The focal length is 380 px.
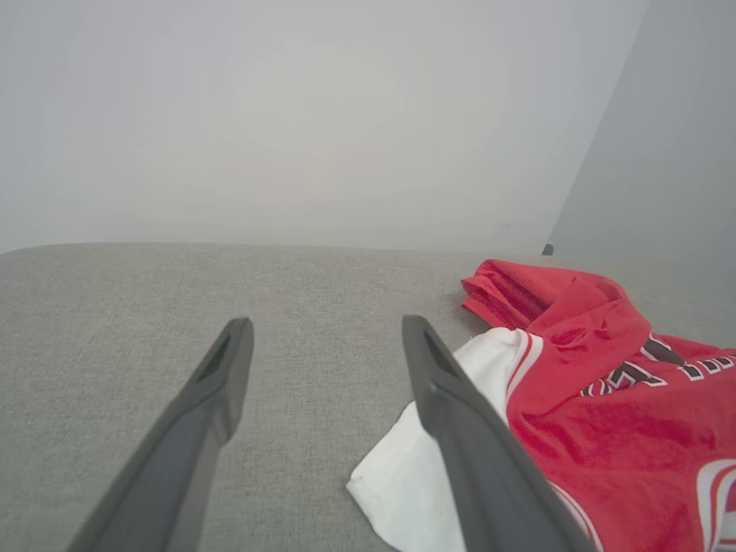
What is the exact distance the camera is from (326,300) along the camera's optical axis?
334 millimetres

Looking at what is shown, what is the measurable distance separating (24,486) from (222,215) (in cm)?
48.0

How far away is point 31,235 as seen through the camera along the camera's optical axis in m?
0.541

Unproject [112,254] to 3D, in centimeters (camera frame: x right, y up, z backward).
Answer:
(-27.4, 2.3, -37.5)

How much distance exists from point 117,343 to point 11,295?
145 mm

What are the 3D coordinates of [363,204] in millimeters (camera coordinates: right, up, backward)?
(-7, 126, -653)

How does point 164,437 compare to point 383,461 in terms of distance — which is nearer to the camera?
point 164,437

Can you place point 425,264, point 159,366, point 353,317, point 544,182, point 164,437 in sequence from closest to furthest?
point 164,437 → point 159,366 → point 353,317 → point 425,264 → point 544,182

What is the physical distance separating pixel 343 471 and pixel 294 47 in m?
0.518

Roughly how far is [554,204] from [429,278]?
47.6 cm

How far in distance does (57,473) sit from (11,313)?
18.2cm

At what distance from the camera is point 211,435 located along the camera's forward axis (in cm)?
7.0

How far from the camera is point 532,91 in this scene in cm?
60.9

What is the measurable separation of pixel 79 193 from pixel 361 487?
0.598 meters

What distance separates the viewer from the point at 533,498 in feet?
0.193

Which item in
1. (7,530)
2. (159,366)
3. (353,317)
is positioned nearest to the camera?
(7,530)

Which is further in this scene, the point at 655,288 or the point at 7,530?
the point at 655,288

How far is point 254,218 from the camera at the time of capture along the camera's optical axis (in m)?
0.621

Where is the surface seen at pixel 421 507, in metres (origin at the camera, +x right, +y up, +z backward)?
(0.027, -0.119, -0.195)

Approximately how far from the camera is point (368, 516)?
0.195 meters

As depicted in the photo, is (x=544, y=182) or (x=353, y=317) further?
(x=544, y=182)

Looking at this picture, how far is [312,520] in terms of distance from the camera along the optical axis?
19.0cm

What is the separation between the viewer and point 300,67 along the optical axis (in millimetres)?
510
